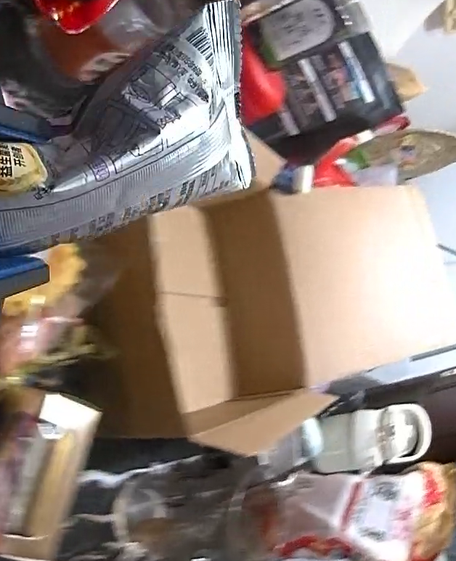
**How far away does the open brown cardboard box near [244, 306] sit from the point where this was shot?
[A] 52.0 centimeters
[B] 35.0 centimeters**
A

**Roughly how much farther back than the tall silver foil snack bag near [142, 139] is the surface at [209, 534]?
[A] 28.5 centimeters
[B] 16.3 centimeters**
B

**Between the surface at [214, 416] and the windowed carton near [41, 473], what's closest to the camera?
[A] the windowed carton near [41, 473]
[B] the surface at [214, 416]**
A

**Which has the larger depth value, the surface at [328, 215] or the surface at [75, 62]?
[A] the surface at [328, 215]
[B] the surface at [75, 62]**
A

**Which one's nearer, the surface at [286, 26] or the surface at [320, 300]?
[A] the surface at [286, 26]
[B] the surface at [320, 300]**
A

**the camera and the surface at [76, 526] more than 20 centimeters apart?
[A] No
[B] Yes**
B

